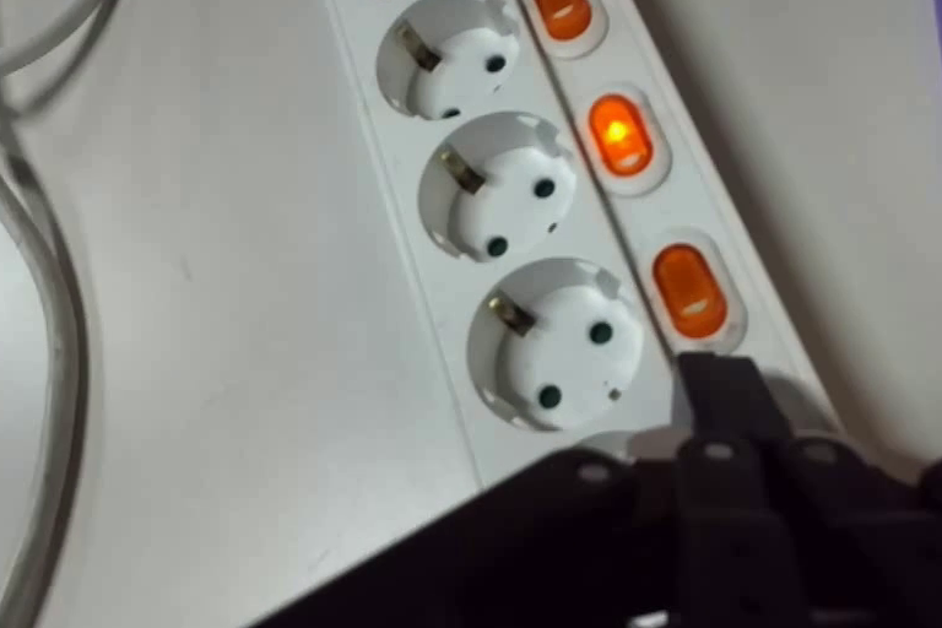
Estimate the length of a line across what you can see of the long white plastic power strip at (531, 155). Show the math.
Real span ~ 6.9 cm
Endpoints: (385, 200), (685, 109)
Apparent span = sqrt((685 - 385)**2 + (200 - 109)**2) = 313 px
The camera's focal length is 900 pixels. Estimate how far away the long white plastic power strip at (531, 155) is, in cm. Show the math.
Depth = focal length * real span / apparent span = 900 * 6.9 / 313 = 19.8 cm
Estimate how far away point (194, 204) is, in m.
0.286
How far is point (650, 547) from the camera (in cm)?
12.4
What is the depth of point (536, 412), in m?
0.189
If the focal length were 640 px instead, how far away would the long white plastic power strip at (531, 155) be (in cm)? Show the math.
Depth = focal length * real span / apparent span = 640 * 6.9 / 313 = 14.1 cm
